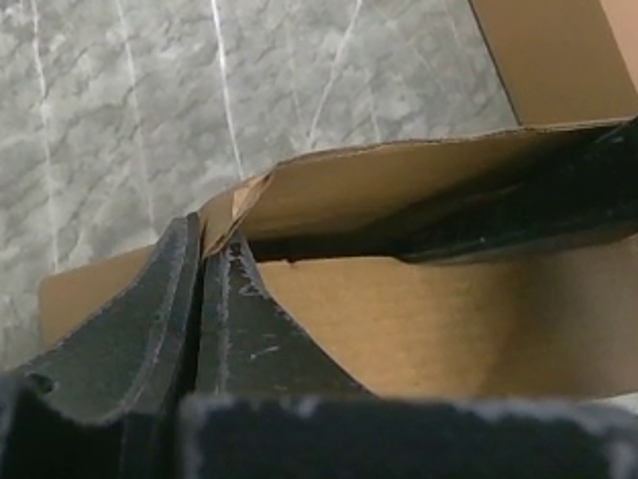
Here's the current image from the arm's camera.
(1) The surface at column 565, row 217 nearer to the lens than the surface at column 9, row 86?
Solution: Yes.
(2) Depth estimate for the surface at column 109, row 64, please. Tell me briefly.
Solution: Maybe 0.273 m.
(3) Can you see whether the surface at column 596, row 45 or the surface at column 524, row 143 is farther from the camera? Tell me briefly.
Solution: It's the surface at column 596, row 45.
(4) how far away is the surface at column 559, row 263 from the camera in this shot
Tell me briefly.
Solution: Estimated at 0.219 m.
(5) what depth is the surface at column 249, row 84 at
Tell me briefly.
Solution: It's 0.311 m away.
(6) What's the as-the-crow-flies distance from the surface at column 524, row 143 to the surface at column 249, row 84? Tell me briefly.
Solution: Somewhere around 0.160 m.
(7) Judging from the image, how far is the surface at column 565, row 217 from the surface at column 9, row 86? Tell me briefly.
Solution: Estimated: 0.176 m.
